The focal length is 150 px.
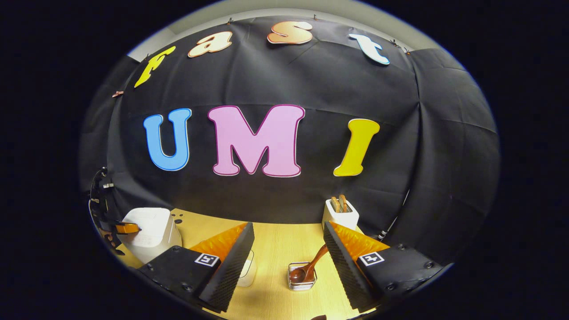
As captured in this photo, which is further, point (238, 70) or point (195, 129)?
point (195, 129)

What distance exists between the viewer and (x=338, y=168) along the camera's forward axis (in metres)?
0.585

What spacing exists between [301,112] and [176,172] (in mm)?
632

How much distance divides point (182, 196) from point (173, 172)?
0.556 feet

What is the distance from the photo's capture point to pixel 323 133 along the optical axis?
0.522 metres

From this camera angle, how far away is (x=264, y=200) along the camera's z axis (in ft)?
2.042

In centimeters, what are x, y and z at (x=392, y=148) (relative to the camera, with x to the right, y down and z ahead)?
(52.1, -8.7, 54.7)

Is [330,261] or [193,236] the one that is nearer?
[330,261]

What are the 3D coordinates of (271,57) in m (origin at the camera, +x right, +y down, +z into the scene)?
(-0.053, -0.470, 0.398)

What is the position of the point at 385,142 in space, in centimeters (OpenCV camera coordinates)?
(47.1, -12.0, 54.4)

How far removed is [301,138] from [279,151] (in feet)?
0.332

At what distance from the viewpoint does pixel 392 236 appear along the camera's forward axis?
20.12 inches

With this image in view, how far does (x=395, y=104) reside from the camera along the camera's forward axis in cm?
47.9

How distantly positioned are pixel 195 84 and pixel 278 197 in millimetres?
663

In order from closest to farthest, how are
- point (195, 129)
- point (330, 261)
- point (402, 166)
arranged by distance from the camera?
point (330, 261)
point (195, 129)
point (402, 166)

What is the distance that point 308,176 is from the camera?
58.6 cm

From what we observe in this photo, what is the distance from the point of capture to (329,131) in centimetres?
52.1

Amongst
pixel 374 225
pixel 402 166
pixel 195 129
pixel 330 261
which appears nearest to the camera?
pixel 330 261

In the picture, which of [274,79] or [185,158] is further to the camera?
[185,158]

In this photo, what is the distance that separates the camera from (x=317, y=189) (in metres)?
0.618

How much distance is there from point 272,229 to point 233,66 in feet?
2.788

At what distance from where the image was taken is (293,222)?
2.262 ft

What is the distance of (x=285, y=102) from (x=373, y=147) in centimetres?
44.2
